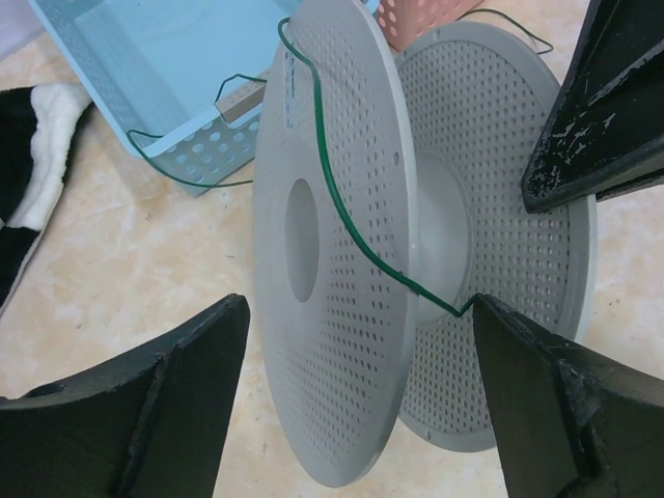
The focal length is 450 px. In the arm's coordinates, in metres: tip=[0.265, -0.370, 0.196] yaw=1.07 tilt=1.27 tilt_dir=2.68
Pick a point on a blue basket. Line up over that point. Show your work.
Blue basket: at (153, 51)
Where the gripper would land: (385, 376)
Offset right in the picture ≈ -0.221 m
Offset up in the picture ≈ 0.306 m
Picture right, in the arm's axes = (cos(yaw), sin(yaw)) = (cos(1.07), sin(1.07)) = (0.480, 0.877)
Picture up, in the arm's axes = (-sin(yaw), cos(yaw)) = (-0.877, 0.480)
Move = offset right × picture right + offset up × picture up = -0.221 × (0.480, 0.877) + 0.306 × (-0.877, 0.480) = (-0.374, -0.047) m
Goal = tip + move = (0.265, -0.370) + (-0.374, -0.047) = (-0.109, -0.417) m
Distance to move = √((-0.374)² + (-0.047)²) = 0.377 m
Already lined up (within 0.02 m)? 0.377 ≥ 0.02, so no
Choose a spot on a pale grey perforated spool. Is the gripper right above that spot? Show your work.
Pale grey perforated spool: at (479, 83)
Where the gripper would land: (385, 376)
Offset right in the picture ≈ 0.048 m
Offset up in the picture ≈ 0.091 m
Picture right, in the arm's axes = (cos(yaw), sin(yaw)) = (cos(1.07), sin(1.07)) = (0.480, 0.877)
Picture up, in the arm's axes = (-sin(yaw), cos(yaw)) = (-0.877, 0.480)
Move = offset right × picture right + offset up × picture up = 0.048 × (0.480, 0.877) + 0.091 × (-0.877, 0.480) = (-0.057, 0.086) m
Goal = tip + move = (0.265, -0.370) + (-0.057, 0.086) = (0.208, -0.284) m
Distance to move = √((-0.057)² + 0.086²) = 0.103 m
Lined up (within 0.02 m)? 0.103 ≥ 0.02, so no
